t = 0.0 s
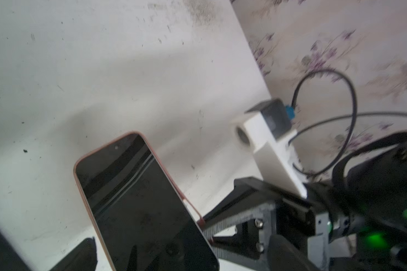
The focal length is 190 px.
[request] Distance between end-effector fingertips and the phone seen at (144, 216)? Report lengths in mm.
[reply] 72 millimeters.
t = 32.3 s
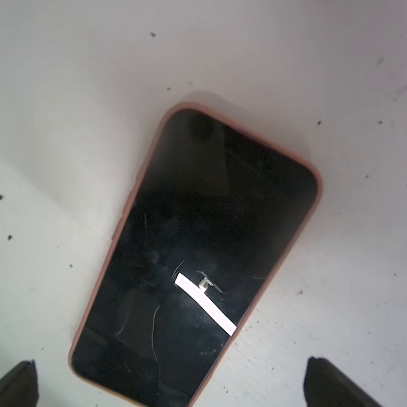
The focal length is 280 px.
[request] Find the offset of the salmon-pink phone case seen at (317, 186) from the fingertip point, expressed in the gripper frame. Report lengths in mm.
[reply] 61 millimeters to the right, then 48 millimeters up, then 46 millimeters forward.
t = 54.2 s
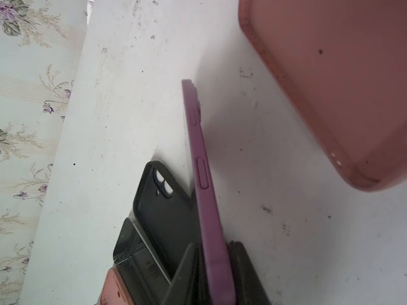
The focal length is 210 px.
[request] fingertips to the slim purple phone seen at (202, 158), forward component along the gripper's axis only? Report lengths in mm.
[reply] 24 millimeters.
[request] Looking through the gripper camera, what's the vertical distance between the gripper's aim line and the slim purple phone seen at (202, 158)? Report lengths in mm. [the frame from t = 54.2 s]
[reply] 32 millimeters up.
